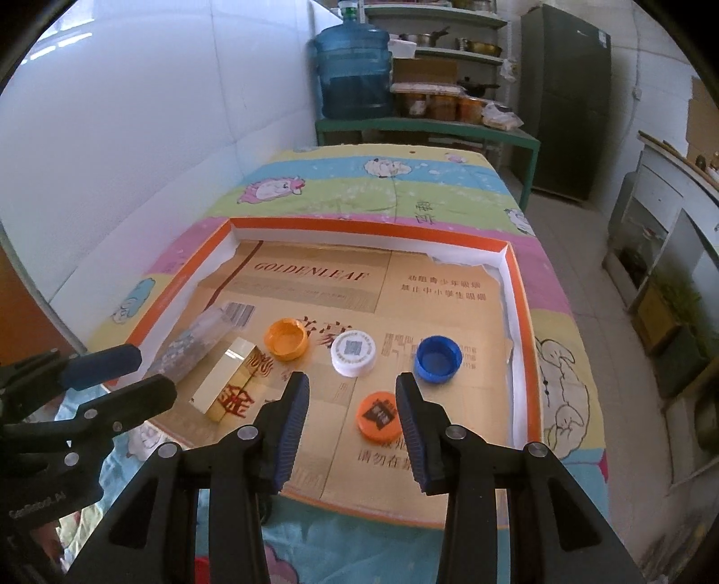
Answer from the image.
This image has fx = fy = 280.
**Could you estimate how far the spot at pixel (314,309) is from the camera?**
It's about 21.7 centimetres away.

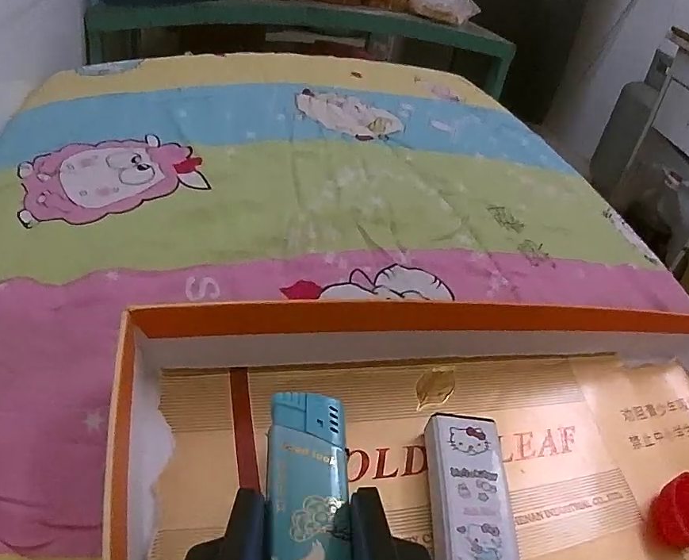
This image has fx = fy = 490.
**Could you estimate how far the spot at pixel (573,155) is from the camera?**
It's about 198.4 centimetres away.

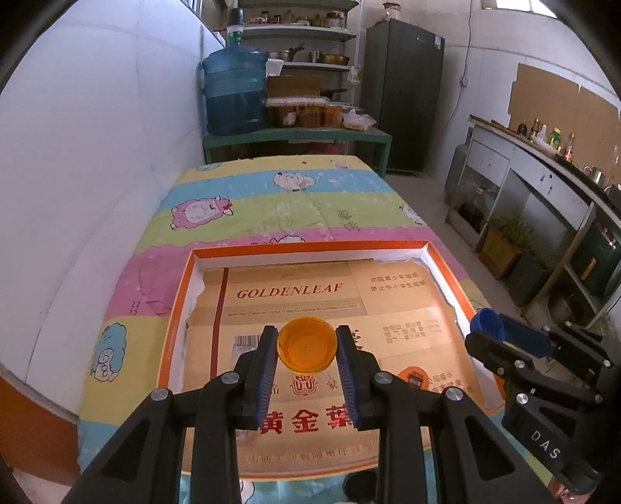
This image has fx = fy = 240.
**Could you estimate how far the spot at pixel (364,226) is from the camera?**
It's about 35.8 centimetres away.

